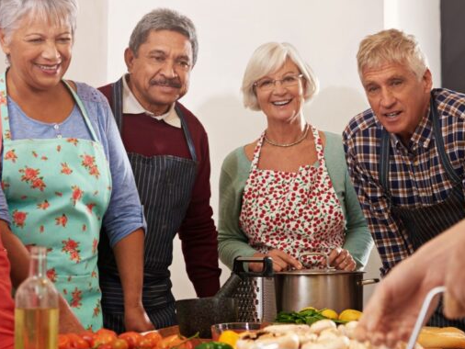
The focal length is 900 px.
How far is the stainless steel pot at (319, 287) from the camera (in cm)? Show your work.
Opposite edges: (274, 282), (377, 281)
Actual size ≈ 28.4 cm
Size in pixels = √((377 − 274)² + (282 − 281)²) = 103 px
Distance = focal length × actual size ÷ size in pixels = 900 × 28.4 ÷ 103 = 248.2 cm
